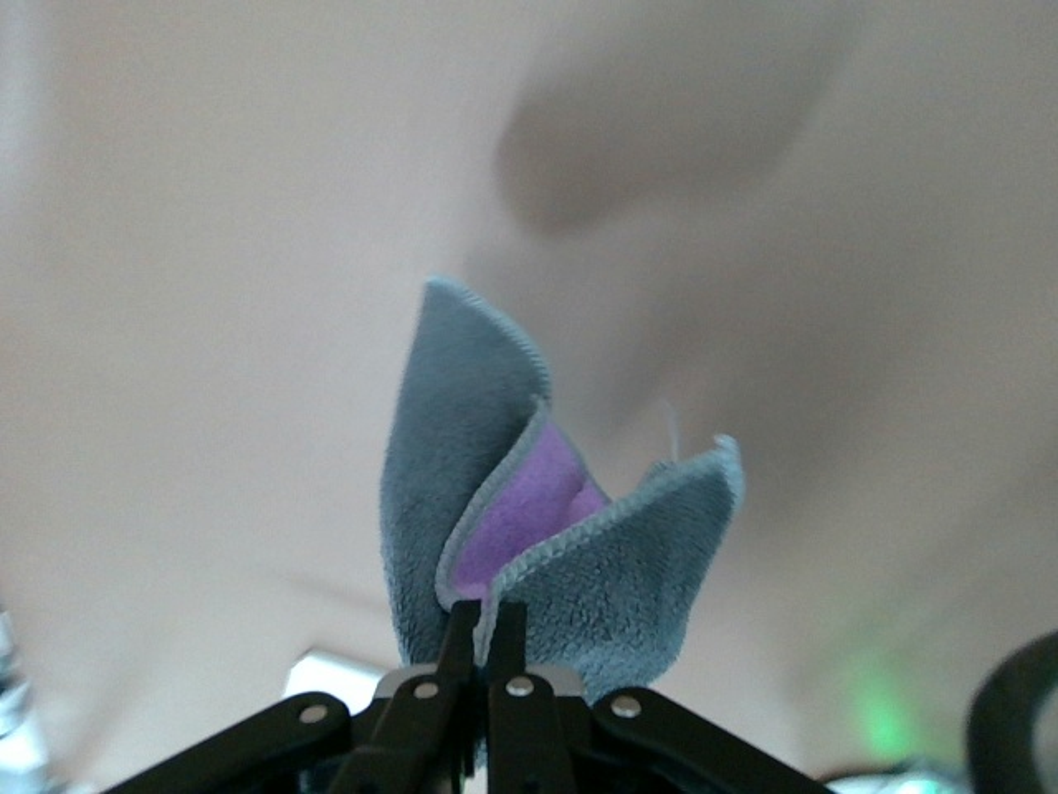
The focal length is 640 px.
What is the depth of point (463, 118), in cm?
34.8
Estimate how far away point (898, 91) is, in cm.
31.6
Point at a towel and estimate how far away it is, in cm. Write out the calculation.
Location: (498, 513)
Edges: (386, 460), (718, 543)
Apparent size = sqrt((718 - 386)**2 + (543 - 460)**2) = 342 px
True size ~ 10.5 cm
Distance = focal length * true size / apparent size = 640 * 10.5 / 342 = 19.6 cm
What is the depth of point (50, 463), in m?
0.55
